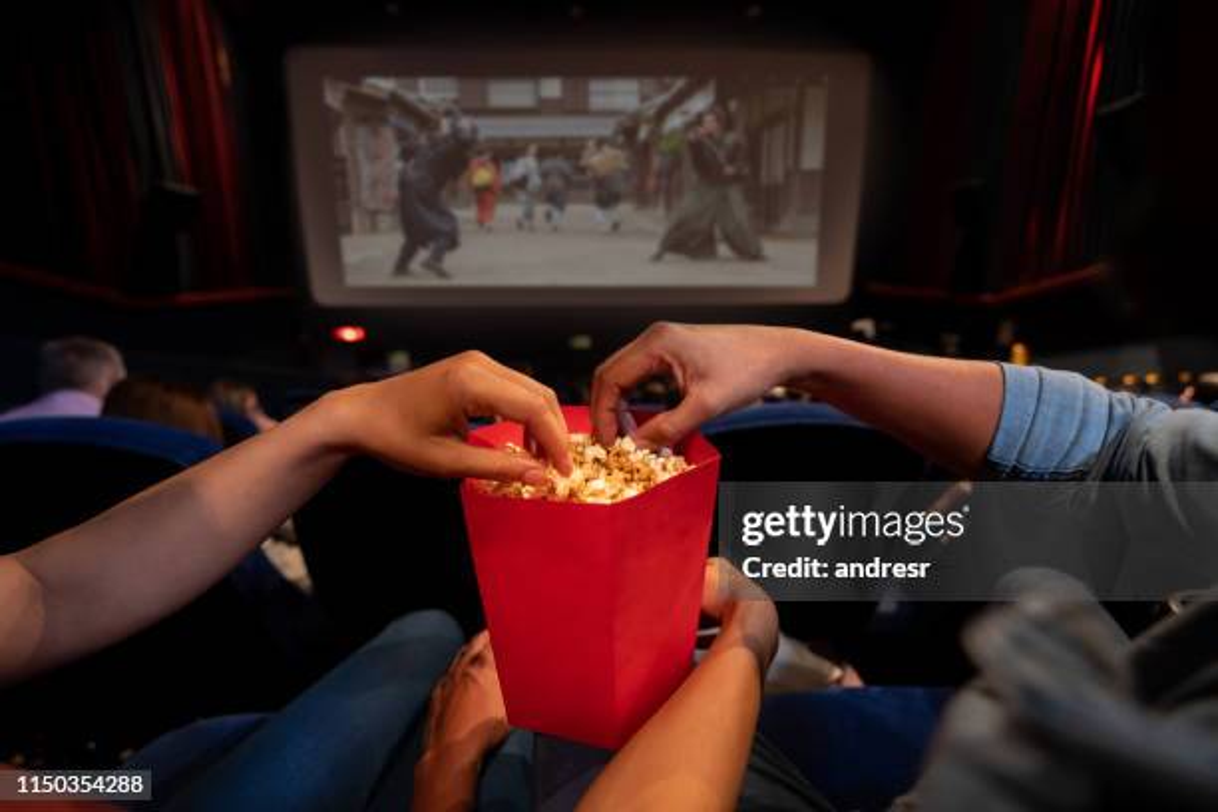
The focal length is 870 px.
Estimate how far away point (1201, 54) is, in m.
0.334
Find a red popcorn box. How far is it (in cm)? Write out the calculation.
Position in the image: (594, 594)
Edge pixels: (570, 737), (641, 418)
Apparent size = √((641 - 570)² + (737 - 418)²) = 327 px
True size ≈ 20.0 cm
Distance from the camera = focal length · true size / apparent size = 870 · 20.0 / 327 = 53.2 cm
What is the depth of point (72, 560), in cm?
57.7
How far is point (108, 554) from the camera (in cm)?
58.6
